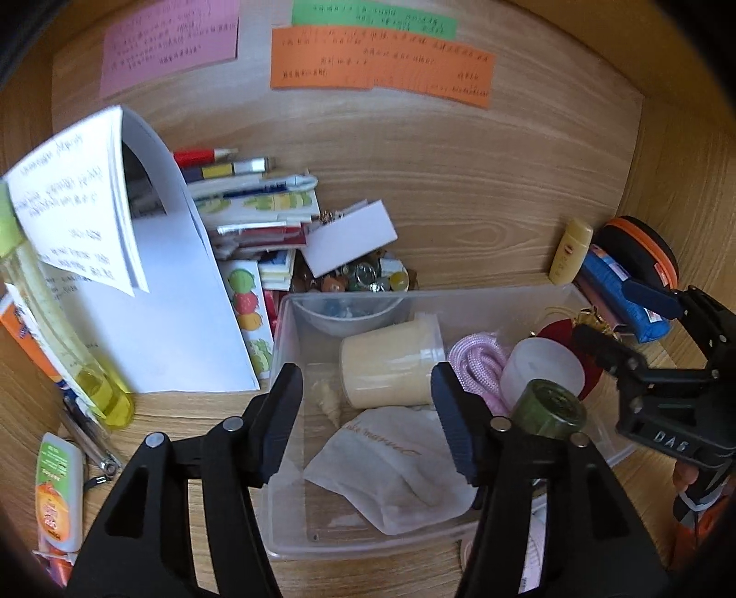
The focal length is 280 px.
**Question:** Tell me if the cream jar seen at (x=391, y=368) is wider than 1 in.
**Answer:** yep

**Question:** What's the distance between the cream jar seen at (x=391, y=368) and the green jar seen at (x=549, y=410)?
**Answer:** about 3.8 in

**Question:** How much distance separates the camera from the white round tub?
**Answer:** about 6.7 in

